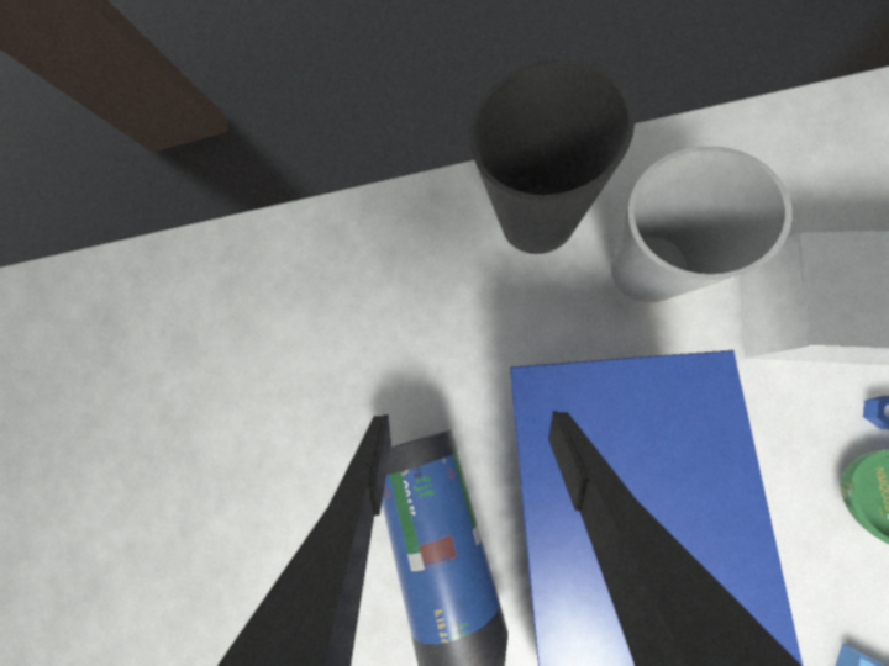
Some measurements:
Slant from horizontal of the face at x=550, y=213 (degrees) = 83
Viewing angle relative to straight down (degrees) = 16
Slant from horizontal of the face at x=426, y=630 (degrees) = 21
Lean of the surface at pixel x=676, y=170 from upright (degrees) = 8
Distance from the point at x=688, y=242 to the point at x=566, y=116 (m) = 0.13
